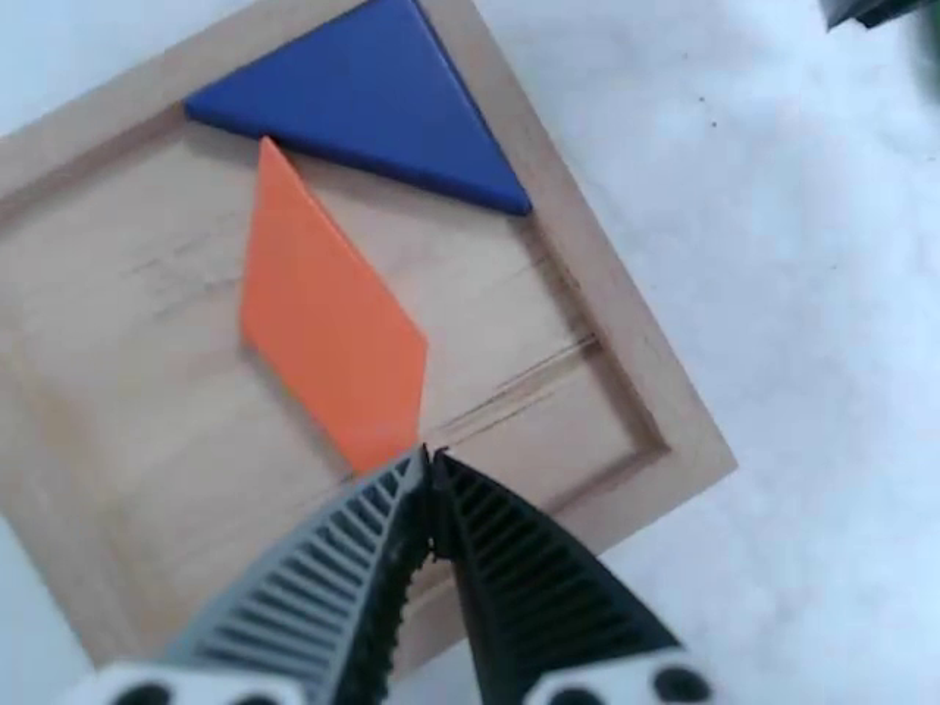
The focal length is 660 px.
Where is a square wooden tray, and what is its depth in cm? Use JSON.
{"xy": [619, 332], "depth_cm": 13.1}
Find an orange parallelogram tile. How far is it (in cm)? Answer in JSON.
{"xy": [326, 315], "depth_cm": 12.5}
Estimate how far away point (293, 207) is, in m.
0.12
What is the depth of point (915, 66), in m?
0.14
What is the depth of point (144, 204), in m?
0.13
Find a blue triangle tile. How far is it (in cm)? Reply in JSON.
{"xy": [366, 103], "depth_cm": 12.4}
